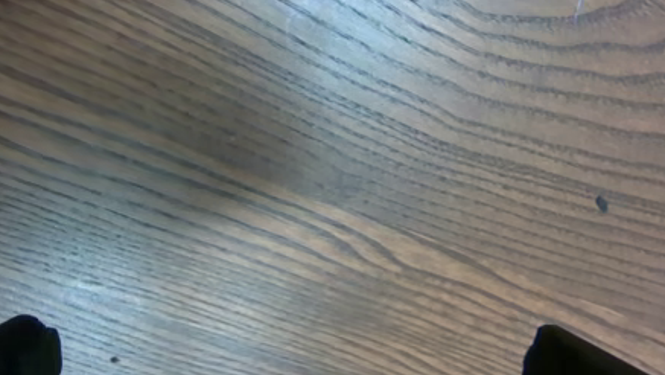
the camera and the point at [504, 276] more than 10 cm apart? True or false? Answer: true
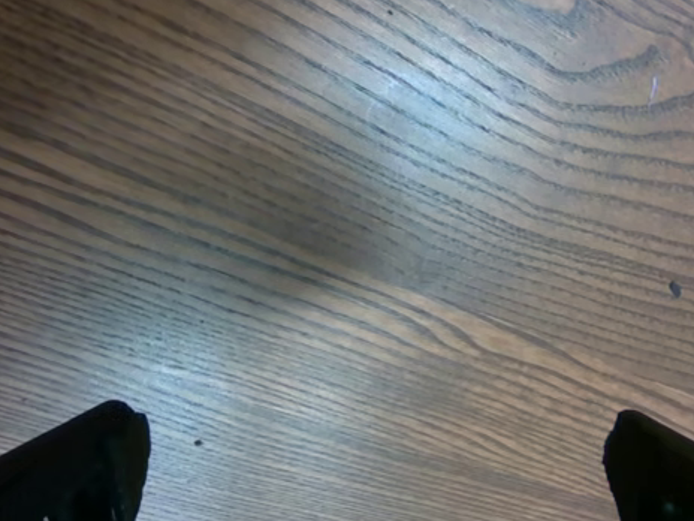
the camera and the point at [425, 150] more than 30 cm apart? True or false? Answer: false
